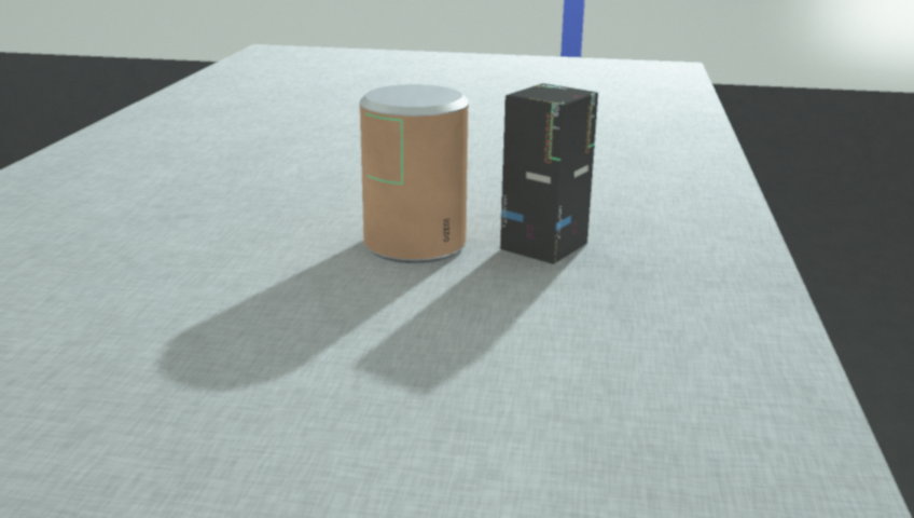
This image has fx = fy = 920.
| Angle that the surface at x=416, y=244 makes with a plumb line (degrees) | 0 |
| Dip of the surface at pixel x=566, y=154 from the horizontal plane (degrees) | 90 |
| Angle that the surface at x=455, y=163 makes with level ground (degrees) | 90 |
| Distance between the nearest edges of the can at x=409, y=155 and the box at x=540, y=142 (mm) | 24 |
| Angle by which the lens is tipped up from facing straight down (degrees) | 67 |
